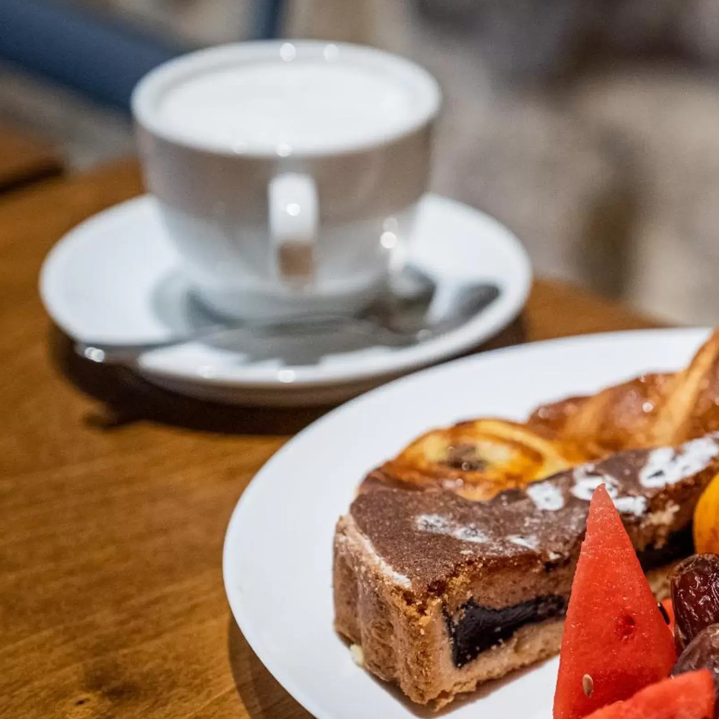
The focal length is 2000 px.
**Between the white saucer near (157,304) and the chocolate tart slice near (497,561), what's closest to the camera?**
The chocolate tart slice.

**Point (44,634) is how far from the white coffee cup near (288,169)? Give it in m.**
0.17 meters.

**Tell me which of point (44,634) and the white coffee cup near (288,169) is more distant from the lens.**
The white coffee cup near (288,169).

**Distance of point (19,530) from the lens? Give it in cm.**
56 centimeters.

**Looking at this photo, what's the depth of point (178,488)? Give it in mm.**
583 millimeters.

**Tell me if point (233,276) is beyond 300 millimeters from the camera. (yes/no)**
Yes.

